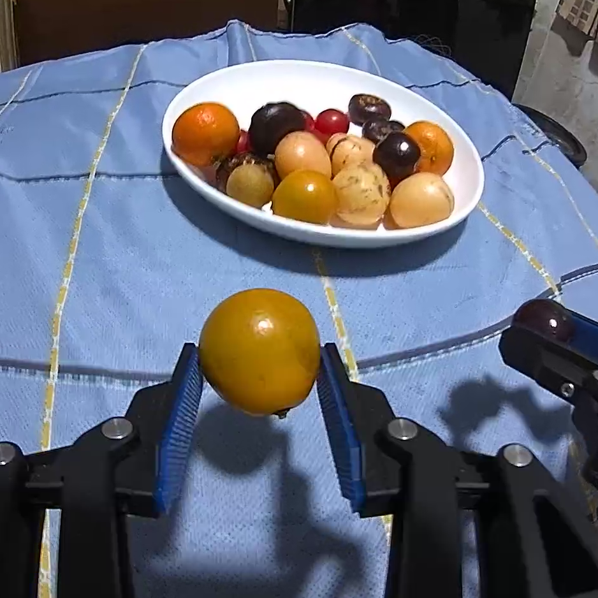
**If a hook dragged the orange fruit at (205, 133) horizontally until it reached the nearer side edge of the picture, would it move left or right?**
left

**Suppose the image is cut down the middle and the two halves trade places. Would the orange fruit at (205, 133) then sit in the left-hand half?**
no

